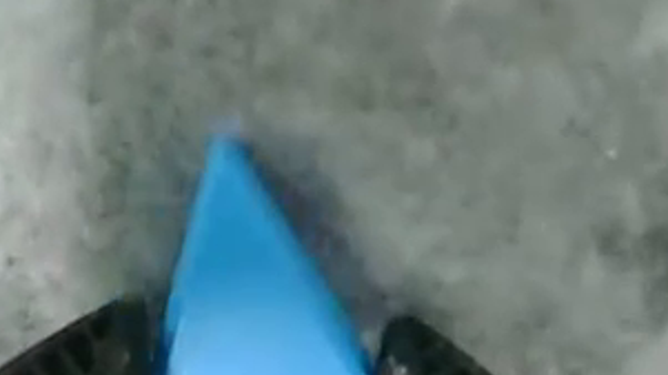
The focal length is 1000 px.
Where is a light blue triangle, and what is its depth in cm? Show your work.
Position in the image: (265, 351)
Edge pixels: (167, 310), (365, 360)
Size in pixels = sqrt((365 - 167)^2 + (360 - 310)^2) = 204 px
Real size: about 2.3 cm
Distance from the camera = focal length * real size / size in pixels = 1000 * 2.3 / 204 = 11.3 cm
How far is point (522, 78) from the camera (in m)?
0.105
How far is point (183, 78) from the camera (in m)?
0.106
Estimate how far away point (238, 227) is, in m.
0.108
